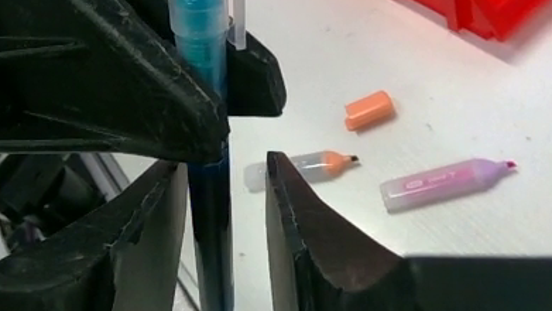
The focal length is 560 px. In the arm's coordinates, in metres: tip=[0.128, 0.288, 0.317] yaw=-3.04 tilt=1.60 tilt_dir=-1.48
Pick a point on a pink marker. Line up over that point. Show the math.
Pink marker: at (445, 183)
Spot straight below the gripper: (223, 164)
Offset right in the image: about 0.054 m
Offset up in the image: about 0.152 m, ignoring height (the point only appears below the landing spot because of the viewpoint)
Image right, in the arm's axes = (cos(yaw), sin(yaw)) = (cos(-3.04), sin(-3.04)) = (-0.995, -0.101)
Image up, in the arm's axes = (-sin(yaw), cos(yaw)) = (0.101, -0.995)
Move = offset right * image right + offset up * image up = 0.054 * (-0.995, -0.101) + 0.152 * (0.101, -0.995) = (-0.038, -0.157) m
Goal = tip + move = (0.128, 0.288) + (-0.038, -0.157) = (0.090, 0.131) m
Distance to move = sqrt((-0.038)^2 + (-0.157)^2) = 0.162 m
Lined up to begin with (within 0.02 m)? 0.162 >= 0.02, so no
